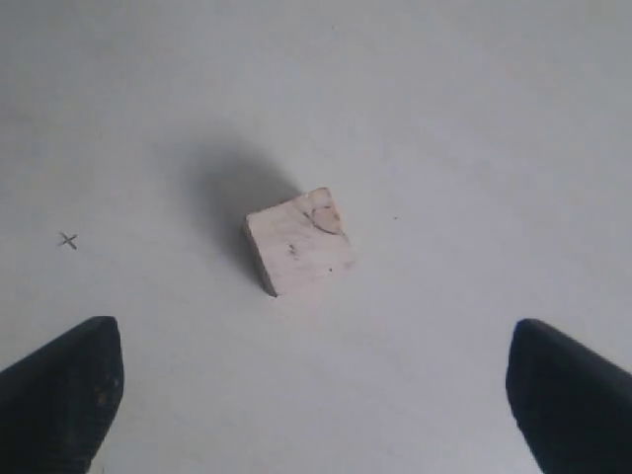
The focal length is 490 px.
Left or right: which lateral move takes the gripper toward the small pencilled cross at x=68, y=240?

left

Which side of the image would the small cube at x=298, y=242 move toward on its way to the small pencilled cross at x=68, y=240, the left or the right?

left

